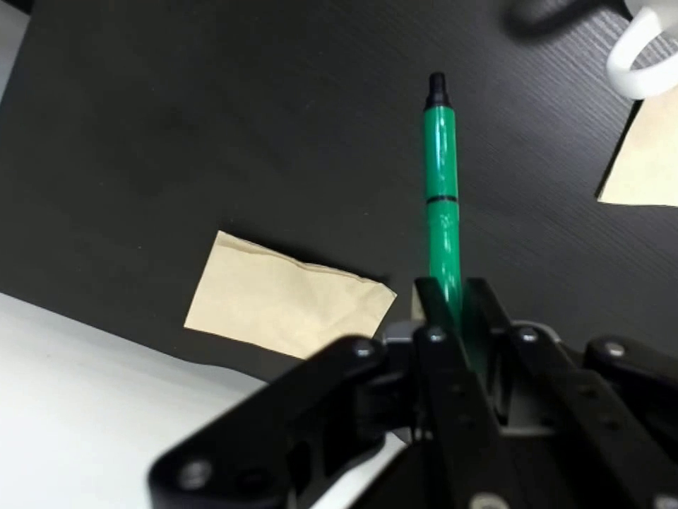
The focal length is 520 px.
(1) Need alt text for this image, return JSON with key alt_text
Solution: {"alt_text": "Black robotic gripper at a green pen on a dark surface, with tan paper pieces nearby"}
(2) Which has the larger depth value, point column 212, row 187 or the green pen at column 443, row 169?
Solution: Looking at point column 212, row 187 and the green pen at column 443, row 169, the one further back is point column 212, row 187.
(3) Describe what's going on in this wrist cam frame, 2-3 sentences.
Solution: A black gripper reaches in from the bottom of the frame, with a green pen with a black tip lying lengthwise at its jaws. The surface is dark with a faint grain, and a folded tan paper piece sits to the left of the pen. Part of a white curved object and another tan piece are cut off at the right edge, and a white area fills the lower left.
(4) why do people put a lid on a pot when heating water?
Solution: A lid traps heat and steam, so the water boils faster and uses less energy.
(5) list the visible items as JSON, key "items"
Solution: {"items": ["green pen", "black gripper", "folded tan paper piece", "tan piece at right edge", "white curved object at top right", "dark surface", "white area at lower left"]}
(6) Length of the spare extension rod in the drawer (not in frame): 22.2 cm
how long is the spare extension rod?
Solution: The spare extension rod is 22.2 cm long.
